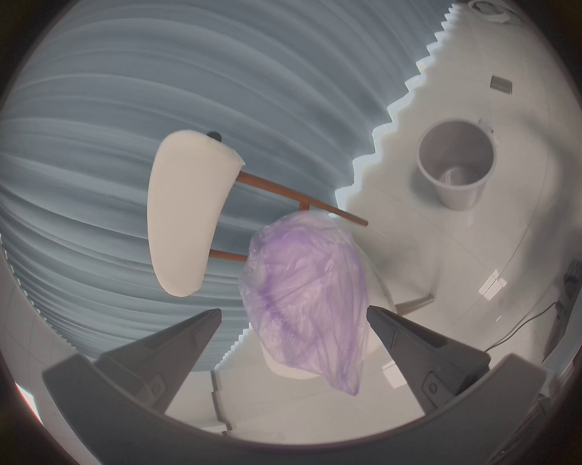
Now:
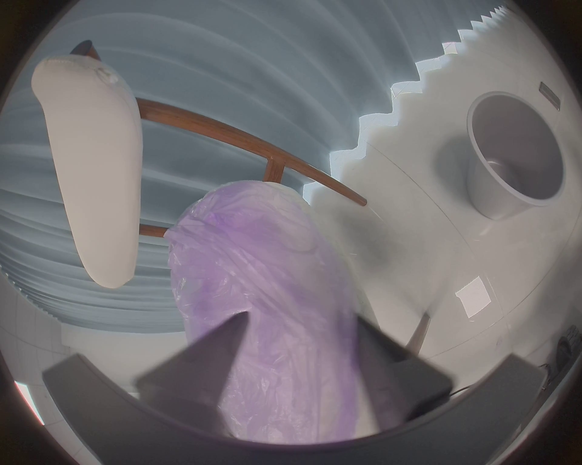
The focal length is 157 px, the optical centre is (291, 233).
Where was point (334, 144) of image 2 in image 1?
[337, 184]
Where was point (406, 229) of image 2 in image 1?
[400, 235]
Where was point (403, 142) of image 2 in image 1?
[387, 173]
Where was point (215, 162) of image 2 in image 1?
[255, 206]
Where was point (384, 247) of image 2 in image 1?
[387, 252]
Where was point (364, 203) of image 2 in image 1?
[366, 224]
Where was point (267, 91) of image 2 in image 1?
[288, 156]
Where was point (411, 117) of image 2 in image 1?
[390, 152]
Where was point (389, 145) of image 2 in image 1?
[378, 177]
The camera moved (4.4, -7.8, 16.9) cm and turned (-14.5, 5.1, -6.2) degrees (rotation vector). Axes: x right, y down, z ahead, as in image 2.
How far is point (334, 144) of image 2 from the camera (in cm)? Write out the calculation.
Same point in image 1: (337, 184)
Lens distortion: too large to triangulate
Depth by eye: about 50.0 cm
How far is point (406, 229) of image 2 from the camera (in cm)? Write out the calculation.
Same point in image 1: (400, 235)
Lens distortion: too large to triangulate
Depth by eye: about 40.4 cm
